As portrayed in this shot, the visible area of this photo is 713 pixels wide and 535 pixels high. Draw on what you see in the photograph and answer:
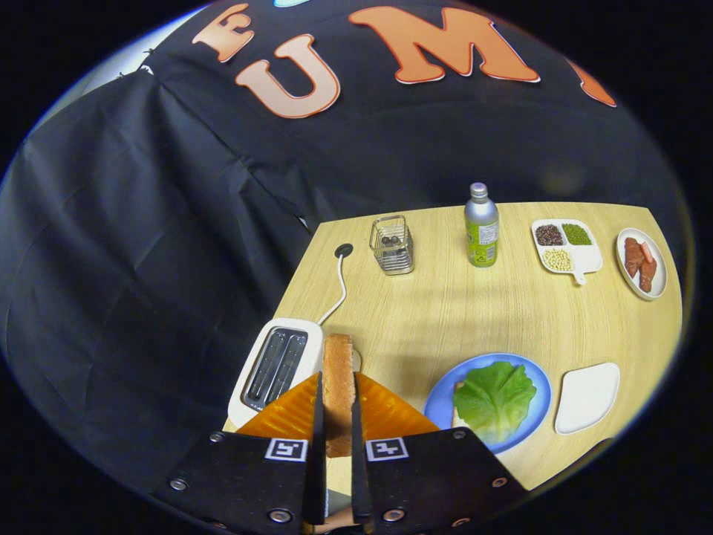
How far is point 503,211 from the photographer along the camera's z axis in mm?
530

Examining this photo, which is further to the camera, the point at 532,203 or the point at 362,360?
the point at 532,203

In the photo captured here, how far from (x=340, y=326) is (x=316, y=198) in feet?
2.240

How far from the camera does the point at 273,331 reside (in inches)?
14.04

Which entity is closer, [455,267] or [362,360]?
[362,360]

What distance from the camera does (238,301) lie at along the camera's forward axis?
2.925ft

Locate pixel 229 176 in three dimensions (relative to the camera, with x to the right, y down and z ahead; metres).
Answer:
(-0.483, -0.414, 0.795)

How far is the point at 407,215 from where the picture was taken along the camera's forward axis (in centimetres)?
66.7

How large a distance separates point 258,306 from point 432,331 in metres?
0.795

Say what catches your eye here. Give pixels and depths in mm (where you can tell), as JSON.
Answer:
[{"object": "toaster", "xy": [275, 368], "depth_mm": 305}, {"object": "bread slice", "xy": [339, 386], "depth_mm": 108}, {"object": "blue plate", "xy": [539, 386]}]

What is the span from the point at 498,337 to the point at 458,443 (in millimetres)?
369

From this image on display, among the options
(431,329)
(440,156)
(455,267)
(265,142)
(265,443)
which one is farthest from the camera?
(265,142)

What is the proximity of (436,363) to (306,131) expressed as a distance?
79.5 cm

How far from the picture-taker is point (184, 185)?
2.269ft

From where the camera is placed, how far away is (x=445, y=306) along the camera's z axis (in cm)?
44.0

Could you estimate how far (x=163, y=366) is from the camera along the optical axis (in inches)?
22.76

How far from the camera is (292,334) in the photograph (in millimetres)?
334

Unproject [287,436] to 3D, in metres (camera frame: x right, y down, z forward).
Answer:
(-0.025, 0.074, 0.069)
